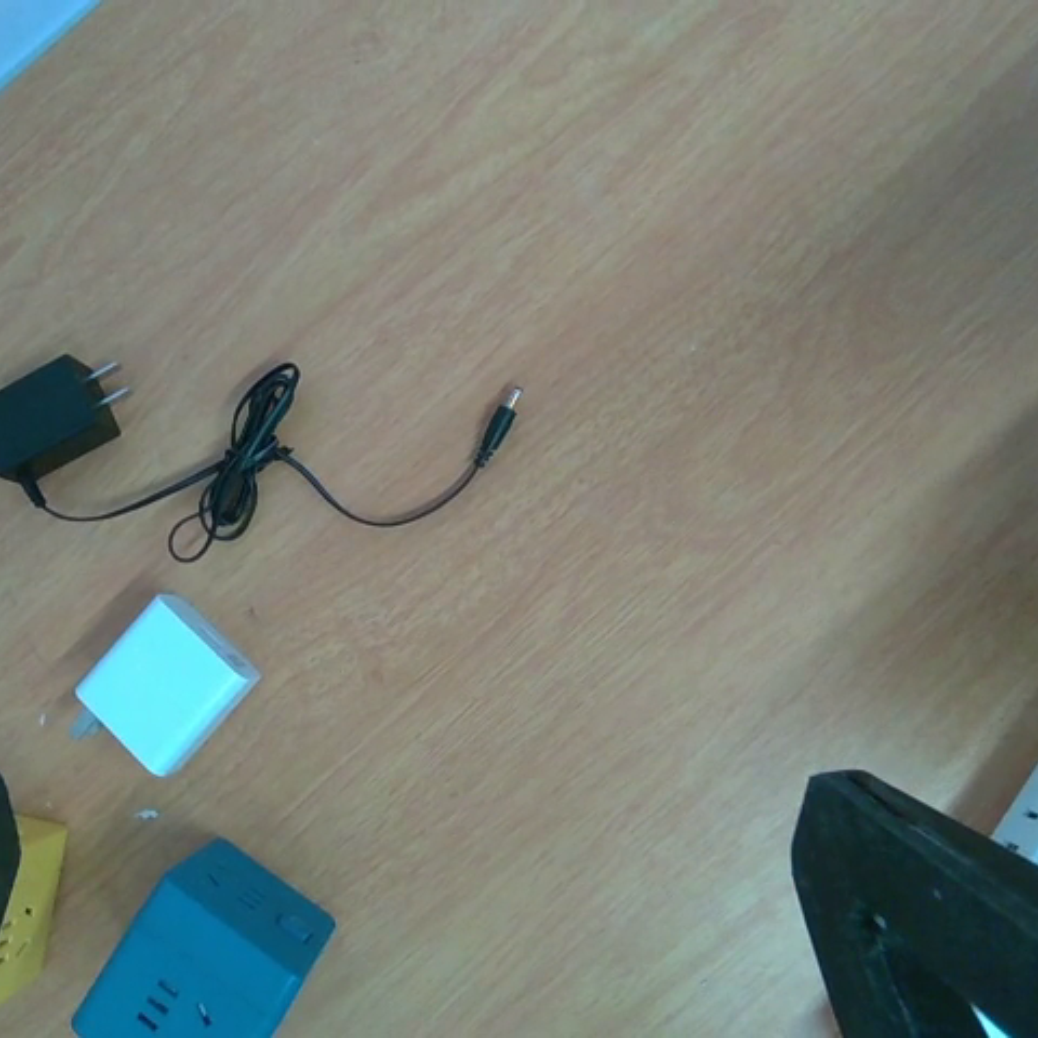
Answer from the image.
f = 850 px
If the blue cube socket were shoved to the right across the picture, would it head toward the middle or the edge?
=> The middle.
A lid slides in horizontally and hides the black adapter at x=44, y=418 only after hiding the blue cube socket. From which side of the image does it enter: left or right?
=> Right.
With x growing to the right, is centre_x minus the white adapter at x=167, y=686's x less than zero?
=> No.
